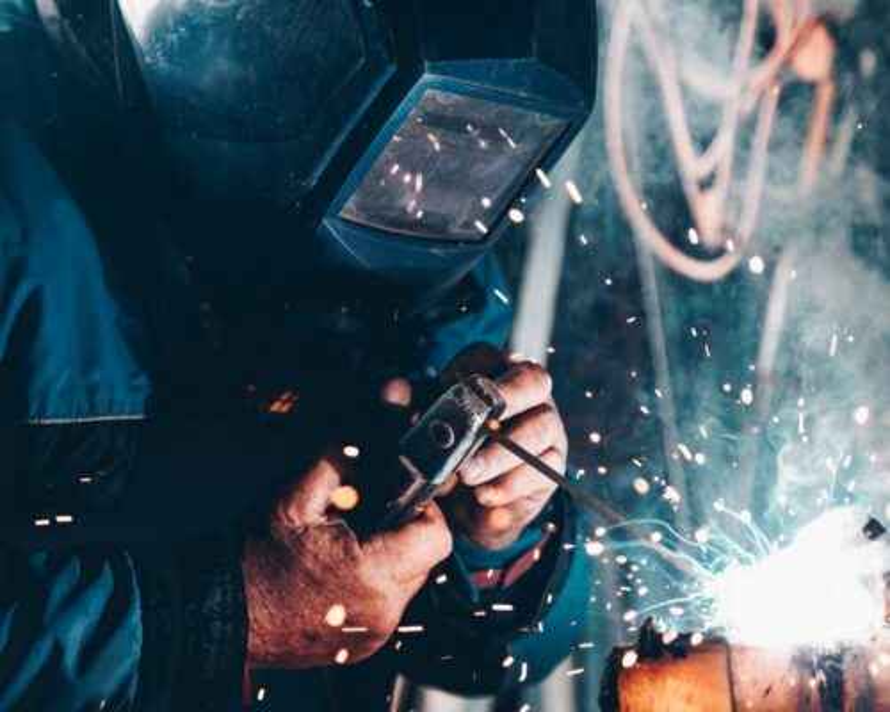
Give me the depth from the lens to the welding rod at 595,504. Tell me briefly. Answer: It's roughly 83.6 centimeters from the lens.
